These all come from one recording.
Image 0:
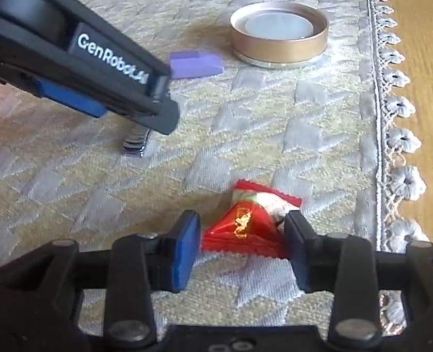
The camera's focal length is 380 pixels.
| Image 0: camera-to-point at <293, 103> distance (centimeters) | 24 |
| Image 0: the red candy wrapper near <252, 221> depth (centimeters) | 13 |
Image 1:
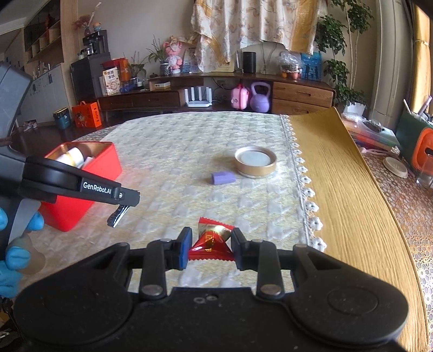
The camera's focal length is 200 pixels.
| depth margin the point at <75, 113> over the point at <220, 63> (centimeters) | 46 |
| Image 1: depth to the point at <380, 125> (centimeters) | 41 |
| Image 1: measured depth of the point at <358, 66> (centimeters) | 111 |
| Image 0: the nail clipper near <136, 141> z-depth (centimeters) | 22 |
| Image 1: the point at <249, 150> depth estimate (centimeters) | 38 |
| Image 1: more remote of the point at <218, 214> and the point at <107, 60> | point at <107, 60> |
